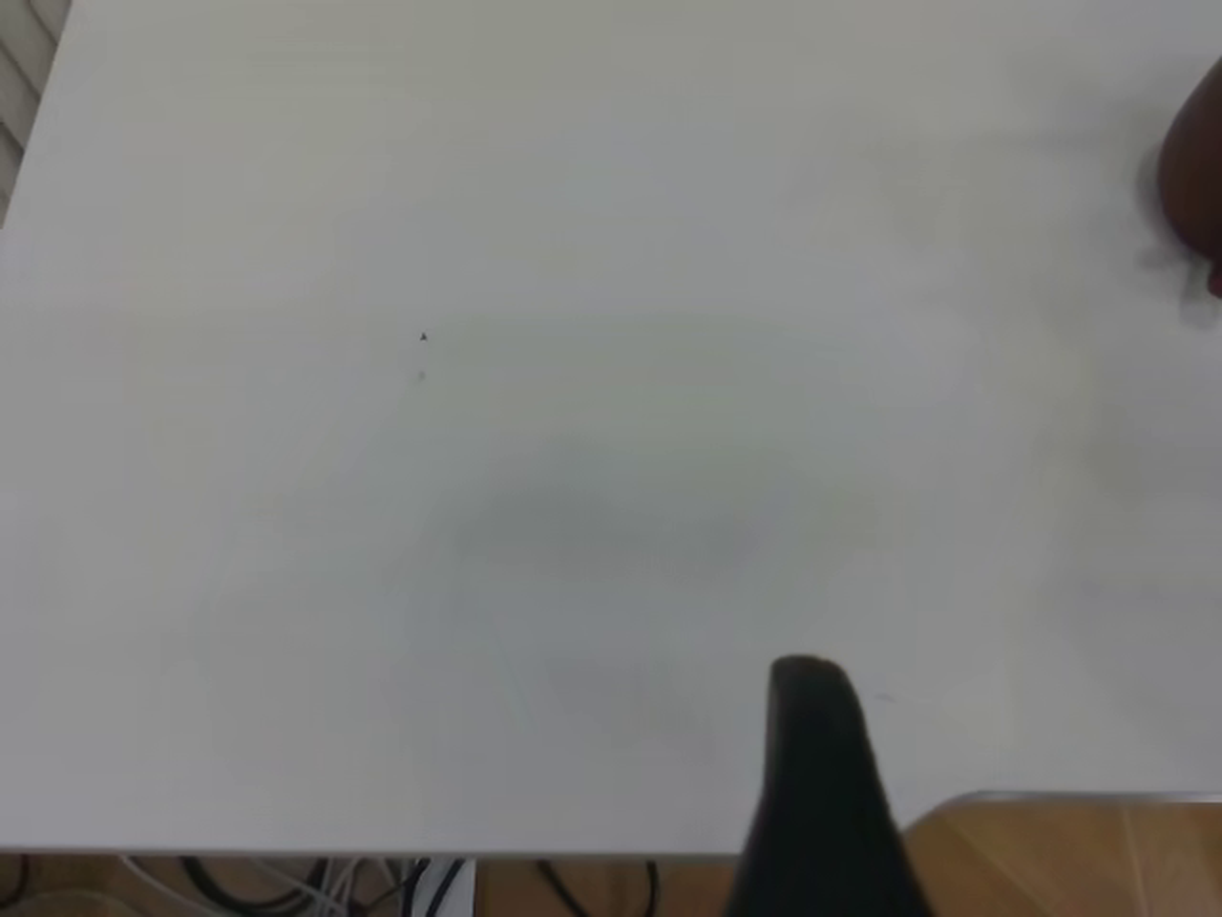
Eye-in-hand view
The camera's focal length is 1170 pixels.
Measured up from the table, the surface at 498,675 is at 0.0 centimetres.
